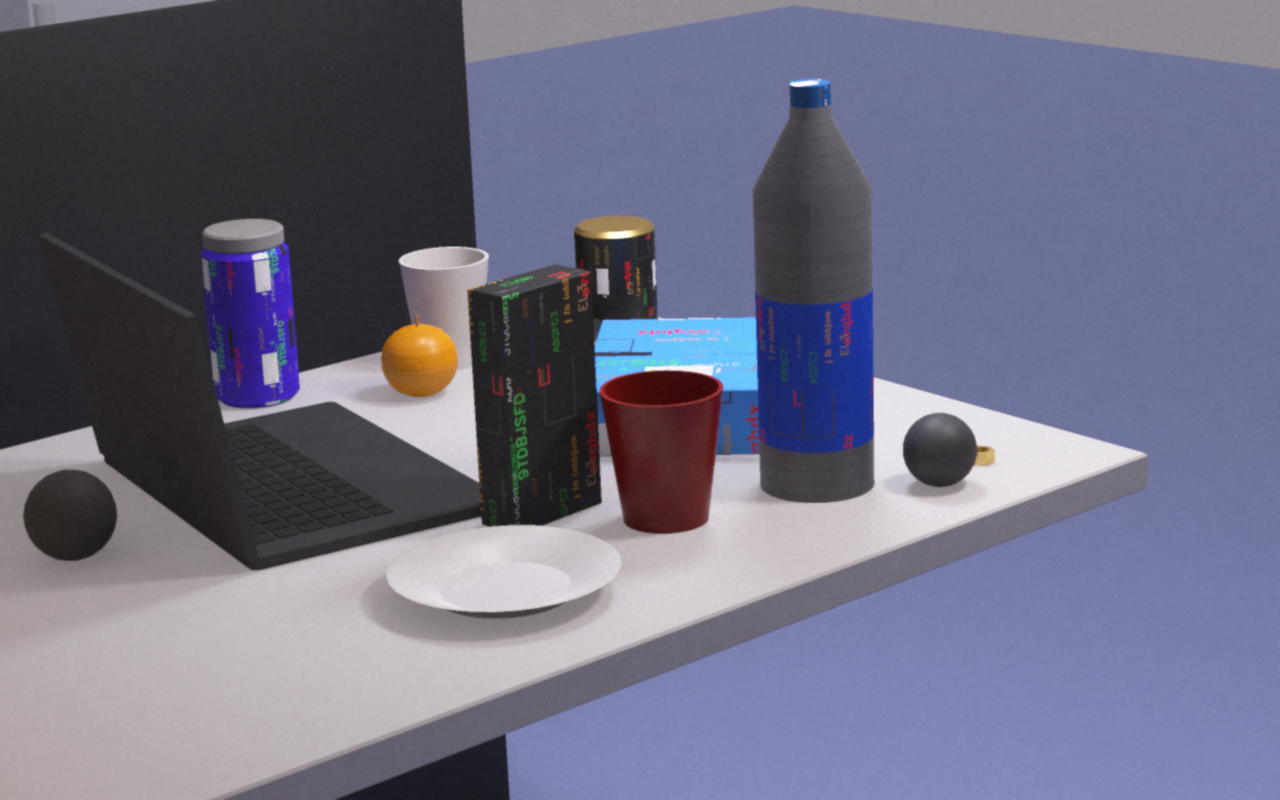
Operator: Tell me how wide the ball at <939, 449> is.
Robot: The ball at <939, 449> measures 0.05 m across.
